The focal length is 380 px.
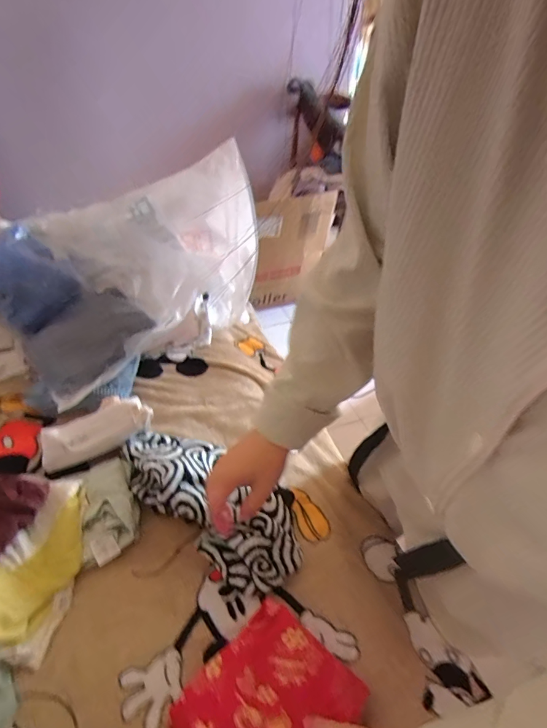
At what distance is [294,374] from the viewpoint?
1.209 ft

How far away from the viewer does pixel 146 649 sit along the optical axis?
0.403 m

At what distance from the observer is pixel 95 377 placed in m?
0.589

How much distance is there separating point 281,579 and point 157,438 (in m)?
0.267

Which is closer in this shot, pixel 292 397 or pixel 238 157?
pixel 292 397

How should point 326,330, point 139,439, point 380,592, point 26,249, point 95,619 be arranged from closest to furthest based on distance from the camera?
1. point 326,330
2. point 95,619
3. point 380,592
4. point 139,439
5. point 26,249

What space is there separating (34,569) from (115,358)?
0.322 m

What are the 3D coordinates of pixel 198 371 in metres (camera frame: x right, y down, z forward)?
(-0.144, 0.016, 0.711)

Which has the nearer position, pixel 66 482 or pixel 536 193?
pixel 536 193

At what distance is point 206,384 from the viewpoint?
68.9 cm

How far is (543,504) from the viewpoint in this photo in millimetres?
206

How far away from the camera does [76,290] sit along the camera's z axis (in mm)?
655

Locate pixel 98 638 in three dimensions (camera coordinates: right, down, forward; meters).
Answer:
(-0.202, 0.316, 0.403)

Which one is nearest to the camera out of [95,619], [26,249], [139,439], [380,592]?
[95,619]

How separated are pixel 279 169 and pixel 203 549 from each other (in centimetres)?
180.3

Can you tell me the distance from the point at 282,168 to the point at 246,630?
189.7 centimetres

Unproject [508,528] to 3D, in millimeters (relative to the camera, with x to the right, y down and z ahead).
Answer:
(145, 102, 236)

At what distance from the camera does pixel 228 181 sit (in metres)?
0.702

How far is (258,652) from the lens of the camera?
38.3 cm

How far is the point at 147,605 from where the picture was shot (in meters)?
0.433

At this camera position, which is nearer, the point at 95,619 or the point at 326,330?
the point at 326,330

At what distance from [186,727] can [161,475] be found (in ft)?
0.842

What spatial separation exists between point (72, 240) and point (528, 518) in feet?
2.652
